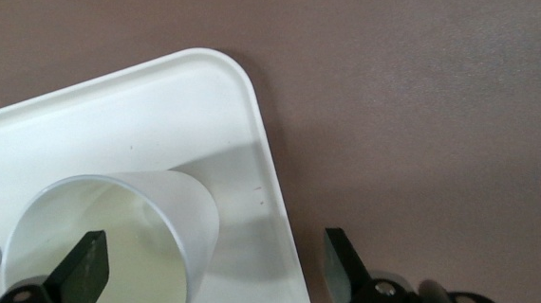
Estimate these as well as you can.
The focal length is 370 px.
> If we cropped this photo down to only its right half, would the part of the cream bear tray at (181, 112) still be in it?
no
> If the robot shifts sideways to the camera's left, does it go toward or away from the cup at (171, 256)?
toward
> Turning the camera which way, right or left, would fail to move the cream bear tray at (181, 112) toward the centre of the frame?
right
